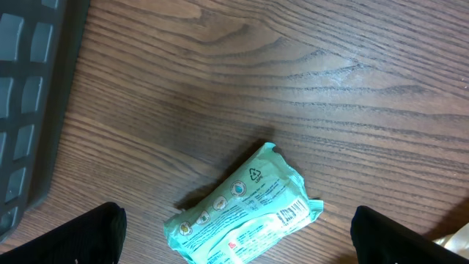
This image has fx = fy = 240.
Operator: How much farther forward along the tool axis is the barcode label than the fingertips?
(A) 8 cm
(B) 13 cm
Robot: A
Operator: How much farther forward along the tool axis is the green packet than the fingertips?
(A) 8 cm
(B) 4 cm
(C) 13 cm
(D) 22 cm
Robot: A
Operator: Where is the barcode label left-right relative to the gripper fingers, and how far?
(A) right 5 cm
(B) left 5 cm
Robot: A
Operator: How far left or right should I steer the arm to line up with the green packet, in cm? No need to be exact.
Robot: Right 2 cm.
